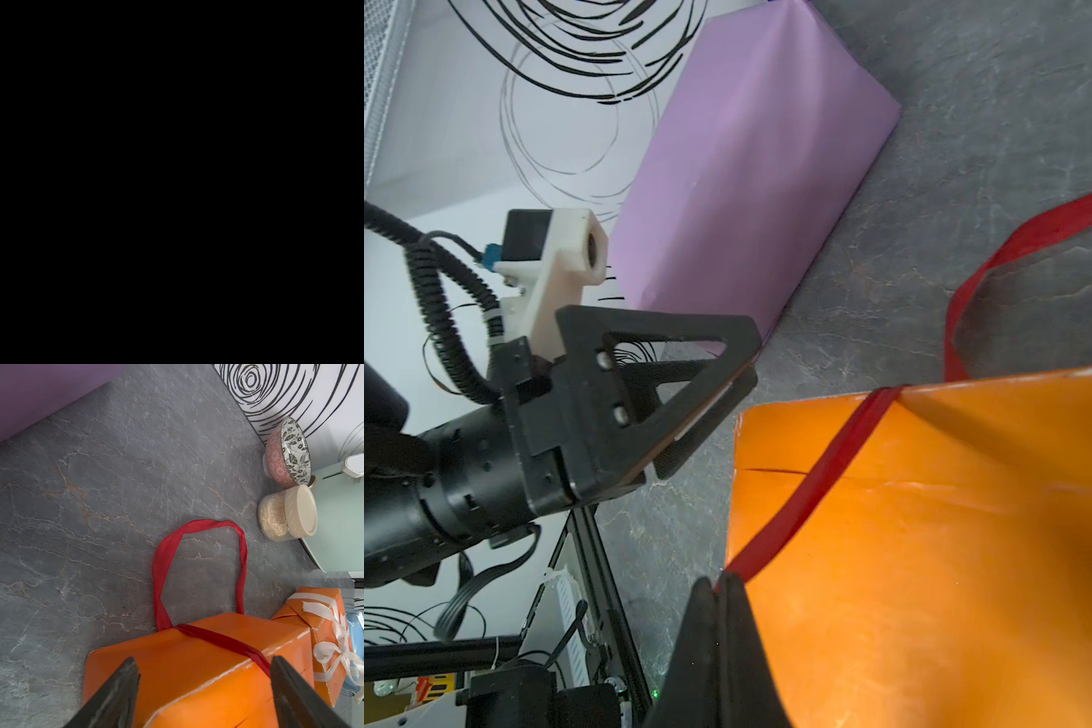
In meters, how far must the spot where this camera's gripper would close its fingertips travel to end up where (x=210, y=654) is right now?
0.06

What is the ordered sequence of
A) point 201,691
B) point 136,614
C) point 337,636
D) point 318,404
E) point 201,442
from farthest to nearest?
point 318,404 → point 337,636 → point 201,442 → point 136,614 → point 201,691

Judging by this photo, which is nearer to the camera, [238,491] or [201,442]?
[201,442]

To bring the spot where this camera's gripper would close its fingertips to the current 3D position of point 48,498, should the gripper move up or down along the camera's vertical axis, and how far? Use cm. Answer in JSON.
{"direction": "up", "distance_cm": 8.7}

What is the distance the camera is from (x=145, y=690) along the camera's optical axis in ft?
0.38

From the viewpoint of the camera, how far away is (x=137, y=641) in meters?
0.20

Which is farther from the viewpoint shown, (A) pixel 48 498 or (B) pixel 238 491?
(B) pixel 238 491

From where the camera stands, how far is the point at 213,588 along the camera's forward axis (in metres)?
0.27

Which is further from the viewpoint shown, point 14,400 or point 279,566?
point 279,566

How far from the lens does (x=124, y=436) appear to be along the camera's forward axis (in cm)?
22.2

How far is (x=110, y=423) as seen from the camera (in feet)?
0.70

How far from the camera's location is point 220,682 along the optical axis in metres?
0.12

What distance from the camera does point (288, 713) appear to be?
7.3cm

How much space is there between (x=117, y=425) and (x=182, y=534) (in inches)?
4.96

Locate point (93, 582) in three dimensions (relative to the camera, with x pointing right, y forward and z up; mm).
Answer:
(-77, 190, -31)

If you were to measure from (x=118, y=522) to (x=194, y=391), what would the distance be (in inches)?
8.53

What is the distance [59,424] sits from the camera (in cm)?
18.8

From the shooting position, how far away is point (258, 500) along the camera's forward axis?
0.36m

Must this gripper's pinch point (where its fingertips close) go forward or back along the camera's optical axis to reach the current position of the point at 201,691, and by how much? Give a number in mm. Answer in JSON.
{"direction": "forward", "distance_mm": 18}

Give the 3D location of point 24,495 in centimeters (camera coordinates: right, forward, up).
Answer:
(-11.9, 17.0, 3.6)

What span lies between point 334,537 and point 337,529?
0.068 ft

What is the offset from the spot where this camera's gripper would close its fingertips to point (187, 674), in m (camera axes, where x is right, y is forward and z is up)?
(-0.006, 0.034, -0.024)

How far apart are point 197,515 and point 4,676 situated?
22.1cm

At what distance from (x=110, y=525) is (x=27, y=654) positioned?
0.366 feet

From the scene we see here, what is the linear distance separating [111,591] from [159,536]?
74mm

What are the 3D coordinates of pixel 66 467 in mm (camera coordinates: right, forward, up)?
(-98, 188, 64)

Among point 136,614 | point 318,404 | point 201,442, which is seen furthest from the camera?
point 318,404
